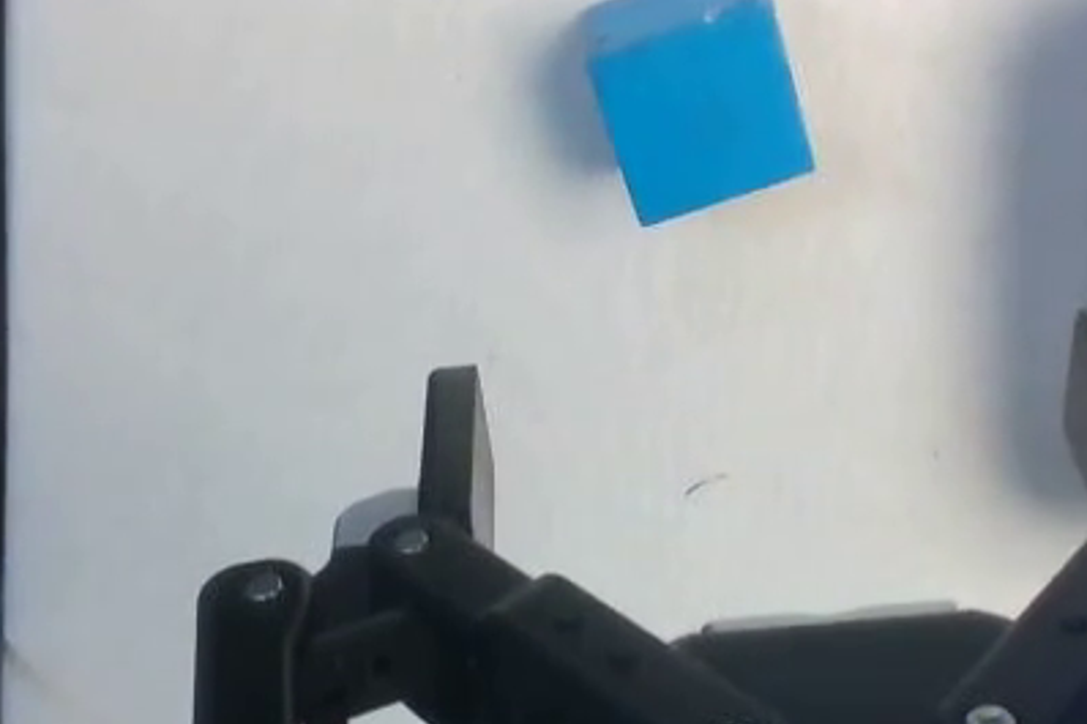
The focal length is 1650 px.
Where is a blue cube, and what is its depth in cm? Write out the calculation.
Location: (700, 88)
Edge pixels: (602, 119), (786, 58)
Span in the image = √((786 - 602)² + (119 - 58)²) = 194 px
True span ≈ 5.0 cm
Distance = focal length · true span / span in the image = 1650 · 5.0 / 194 = 42.5 cm
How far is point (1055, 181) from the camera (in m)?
0.497
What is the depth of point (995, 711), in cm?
13.4
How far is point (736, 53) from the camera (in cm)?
42.9
